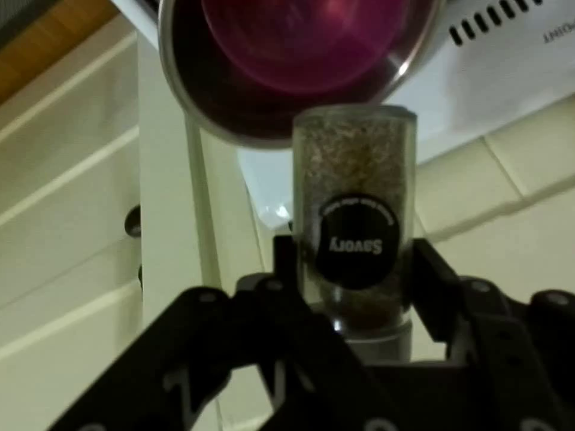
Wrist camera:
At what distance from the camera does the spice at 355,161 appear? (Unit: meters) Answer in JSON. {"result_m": 0.137}
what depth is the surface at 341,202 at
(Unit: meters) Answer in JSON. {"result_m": 0.138}
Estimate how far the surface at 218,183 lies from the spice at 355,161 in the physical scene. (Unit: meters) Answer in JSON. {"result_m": 0.449}
